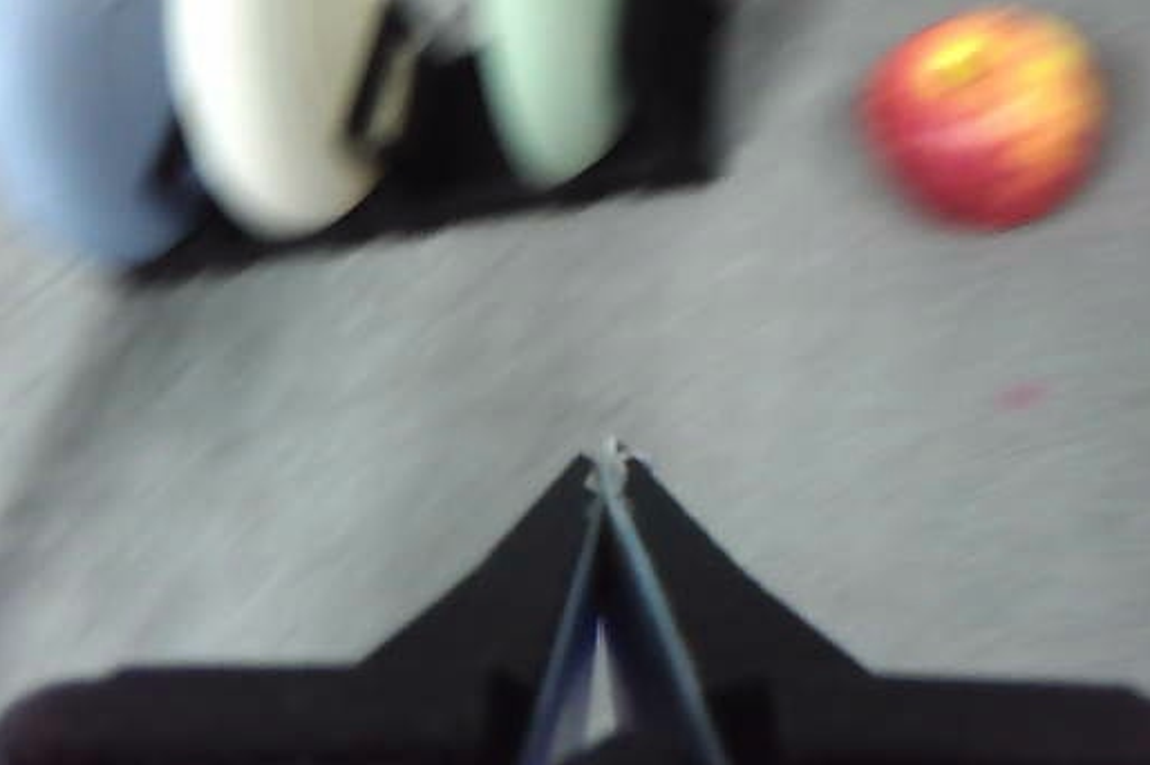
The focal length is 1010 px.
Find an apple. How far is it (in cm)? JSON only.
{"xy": [985, 117], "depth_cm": 33.3}
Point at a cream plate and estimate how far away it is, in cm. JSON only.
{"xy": [276, 63], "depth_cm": 43.2}
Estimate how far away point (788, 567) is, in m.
0.351
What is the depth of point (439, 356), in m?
0.483
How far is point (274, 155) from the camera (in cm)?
44.3
